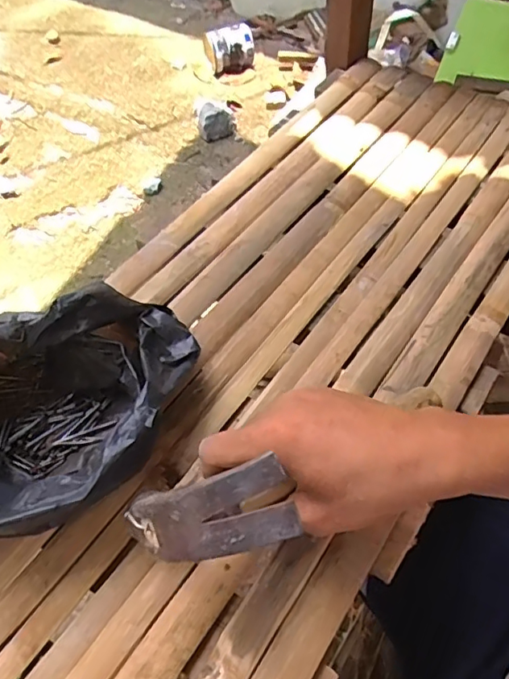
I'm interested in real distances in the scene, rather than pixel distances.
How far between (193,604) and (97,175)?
120.9 cm

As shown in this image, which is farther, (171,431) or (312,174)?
(312,174)

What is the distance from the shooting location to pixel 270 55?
1.584m

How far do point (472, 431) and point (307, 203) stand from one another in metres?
0.329

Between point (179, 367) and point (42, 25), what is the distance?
189.1 cm

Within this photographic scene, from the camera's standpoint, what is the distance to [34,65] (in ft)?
5.391

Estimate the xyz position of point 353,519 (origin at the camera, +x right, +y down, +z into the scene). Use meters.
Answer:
(0.051, 0.093, 0.278)

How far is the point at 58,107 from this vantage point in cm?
151.8

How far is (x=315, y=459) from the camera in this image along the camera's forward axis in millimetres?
276

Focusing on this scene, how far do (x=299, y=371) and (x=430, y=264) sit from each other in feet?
0.544

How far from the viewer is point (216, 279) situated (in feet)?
1.584

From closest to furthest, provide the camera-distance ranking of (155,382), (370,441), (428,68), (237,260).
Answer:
(370,441) → (155,382) → (237,260) → (428,68)

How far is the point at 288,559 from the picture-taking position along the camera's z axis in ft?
1.105

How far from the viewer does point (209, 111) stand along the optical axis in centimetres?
135.0

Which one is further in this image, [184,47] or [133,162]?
[184,47]

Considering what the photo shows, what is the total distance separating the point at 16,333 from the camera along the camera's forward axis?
0.358 metres

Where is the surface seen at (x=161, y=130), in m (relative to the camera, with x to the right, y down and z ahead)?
(-0.248, -0.558, 1.423)

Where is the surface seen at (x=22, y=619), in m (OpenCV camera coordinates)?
(-0.142, 0.171, 0.326)

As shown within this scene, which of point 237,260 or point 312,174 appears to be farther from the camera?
point 312,174

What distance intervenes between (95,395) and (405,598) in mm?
343

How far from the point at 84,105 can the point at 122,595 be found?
1.489m

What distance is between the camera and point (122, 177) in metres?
1.330

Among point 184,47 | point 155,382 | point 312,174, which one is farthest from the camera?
point 184,47
